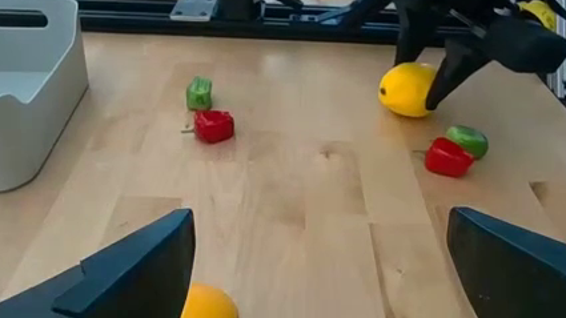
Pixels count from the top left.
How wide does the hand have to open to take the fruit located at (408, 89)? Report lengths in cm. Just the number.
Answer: 4.4
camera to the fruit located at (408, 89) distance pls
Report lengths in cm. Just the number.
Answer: 40.1
